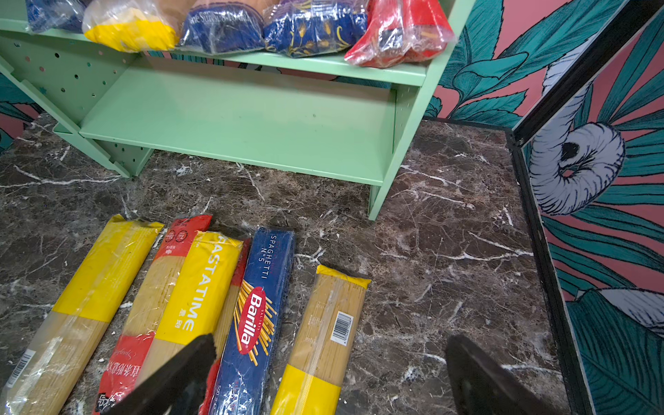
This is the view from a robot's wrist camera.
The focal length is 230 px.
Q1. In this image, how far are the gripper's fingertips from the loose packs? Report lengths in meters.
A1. 0.272 metres.

